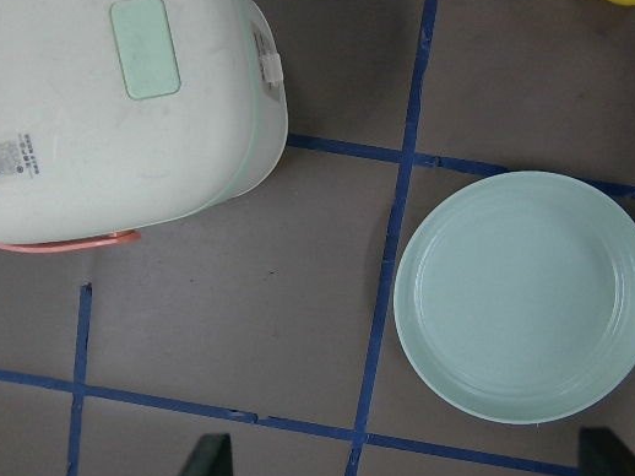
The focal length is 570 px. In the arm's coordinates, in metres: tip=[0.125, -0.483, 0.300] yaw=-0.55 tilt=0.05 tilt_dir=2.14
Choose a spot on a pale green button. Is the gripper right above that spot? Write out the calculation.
Pale green button: pixel (140, 21)
Going straight down, the gripper lands at: (393, 278)
Offset right in the image ≈ -0.115 m
Offset up in the image ≈ 0.150 m
Image right, in the arm's axes = (cos(yaw), sin(yaw)) = (cos(-0.55), sin(-0.55)) = (0.853, -0.523)
Image up, in the arm's axes = (-sin(yaw), cos(yaw)) = (0.523, 0.853)
Move = offset right × image right + offset up × image up = -0.115 × (0.853, -0.523) + 0.150 × (0.523, 0.853) = (-0.020, 0.188) m
Target = tip + move = (0.125, -0.483) + (-0.020, 0.188) = (0.105, -0.295) m
Length of the move = √((-0.020)² + 0.188²) = 0.189 m
Lined up (within 0.02 m)? 0.189 ≥ 0.02, so no
